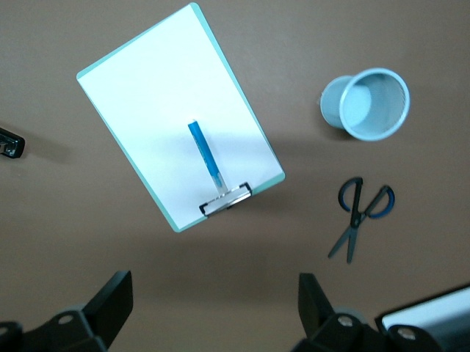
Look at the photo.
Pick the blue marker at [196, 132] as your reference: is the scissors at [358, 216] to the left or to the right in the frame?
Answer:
Right
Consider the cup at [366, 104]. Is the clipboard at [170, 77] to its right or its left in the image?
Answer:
Left
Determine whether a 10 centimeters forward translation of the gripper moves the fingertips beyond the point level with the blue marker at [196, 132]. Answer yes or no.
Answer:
No
